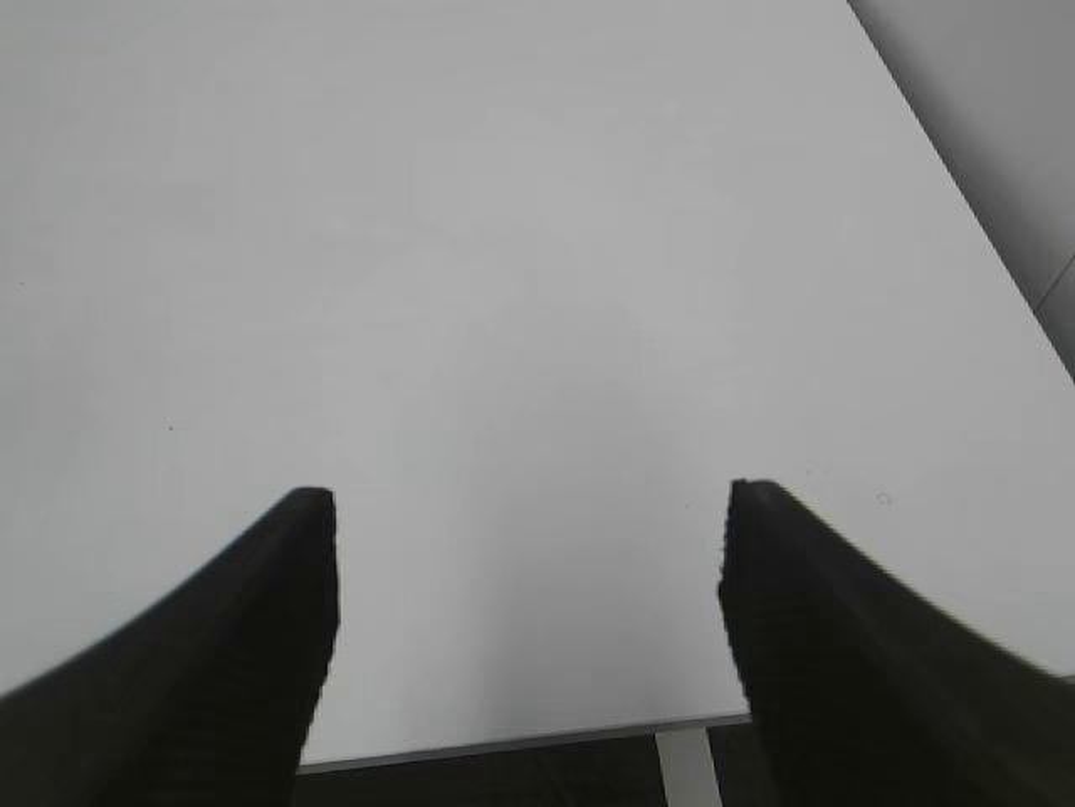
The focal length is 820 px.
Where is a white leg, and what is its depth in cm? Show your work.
Position in the image: (689, 772)
Opposite edges: (662, 773), (712, 765)
Span in the image = sqrt((712 - 662)^2 + (773 - 765)^2) = 51 px
Real span ≈ 2.0 cm
Distance from the camera = focal length * real span / span in the image = 820 * 2.0 / 51 = 32.2 cm
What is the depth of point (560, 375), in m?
0.421
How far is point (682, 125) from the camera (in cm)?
53.9
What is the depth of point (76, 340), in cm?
43.1
